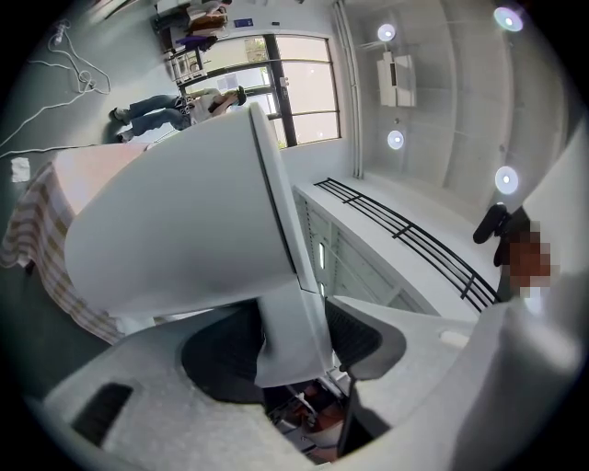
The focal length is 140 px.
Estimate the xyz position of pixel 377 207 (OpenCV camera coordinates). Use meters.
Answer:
(2.047, -0.620, 3.106)

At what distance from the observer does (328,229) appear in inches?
151.93

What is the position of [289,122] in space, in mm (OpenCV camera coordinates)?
(-157, -3290, 3526)

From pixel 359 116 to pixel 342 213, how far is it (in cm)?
355.7

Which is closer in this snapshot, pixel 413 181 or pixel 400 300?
pixel 400 300

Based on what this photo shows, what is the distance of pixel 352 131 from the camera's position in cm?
399.2

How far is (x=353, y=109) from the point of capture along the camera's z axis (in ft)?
11.24

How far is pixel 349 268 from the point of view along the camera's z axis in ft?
11.29

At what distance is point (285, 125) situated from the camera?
3.55 m

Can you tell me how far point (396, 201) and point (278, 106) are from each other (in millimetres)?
4247

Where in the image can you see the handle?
[290, 314]

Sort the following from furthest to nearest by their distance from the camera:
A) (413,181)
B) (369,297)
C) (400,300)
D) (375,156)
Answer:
(375,156) → (413,181) → (369,297) → (400,300)

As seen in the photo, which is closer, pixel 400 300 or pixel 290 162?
pixel 400 300

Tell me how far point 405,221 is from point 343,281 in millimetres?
2479

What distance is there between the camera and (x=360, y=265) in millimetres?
2955

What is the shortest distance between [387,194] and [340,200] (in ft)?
5.00

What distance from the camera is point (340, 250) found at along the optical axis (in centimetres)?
362.2

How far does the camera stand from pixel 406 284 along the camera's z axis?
5.061ft
